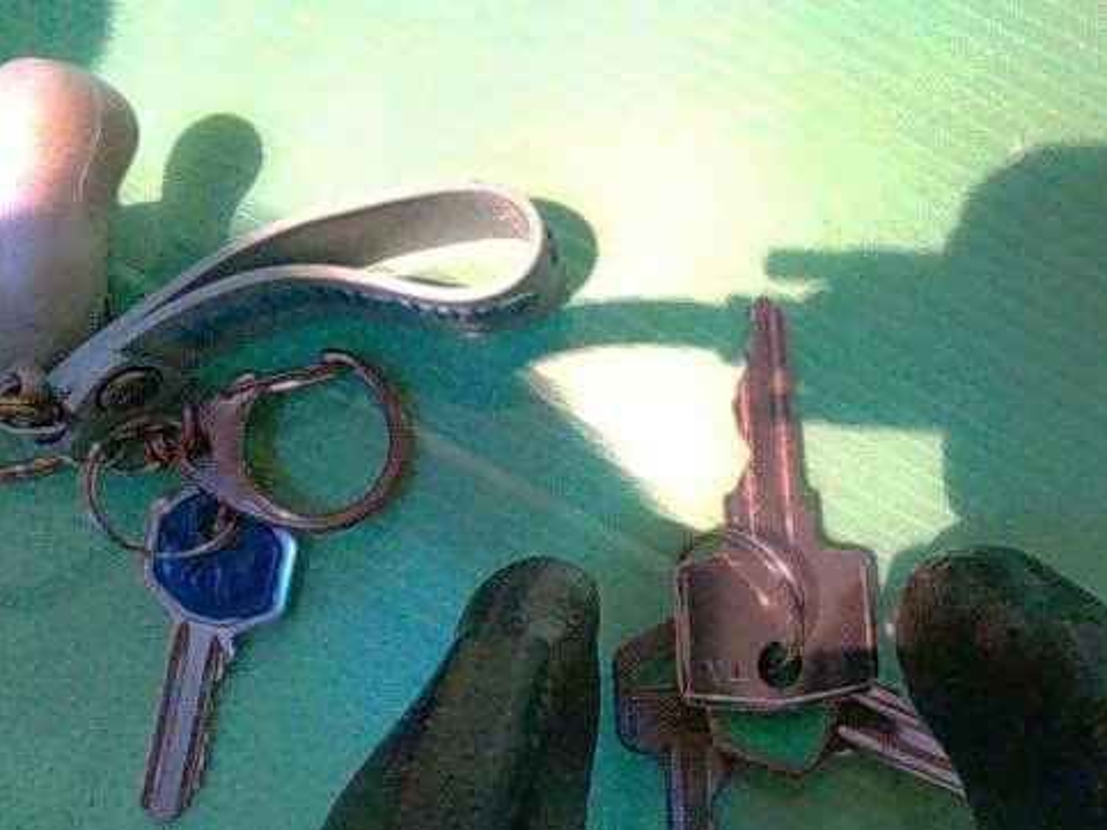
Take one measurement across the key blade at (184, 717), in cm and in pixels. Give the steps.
True size ≈ 2.6 cm
Endpoints: (162, 823), (204, 628)
Apparent size = sqrt((204 - 162)^2 + (823 - 628)^2) = 199 px
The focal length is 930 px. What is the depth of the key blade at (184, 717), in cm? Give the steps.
Depth = focal length * true size / apparent size = 930 * 2.6 / 199 = 12.2 cm
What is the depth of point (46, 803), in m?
0.12
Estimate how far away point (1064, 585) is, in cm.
9.2
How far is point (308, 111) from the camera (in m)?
0.12
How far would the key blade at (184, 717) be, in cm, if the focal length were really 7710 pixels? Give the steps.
Depth = focal length * true size / apparent size = 7710 * 2.6 / 199 = 100.7 cm
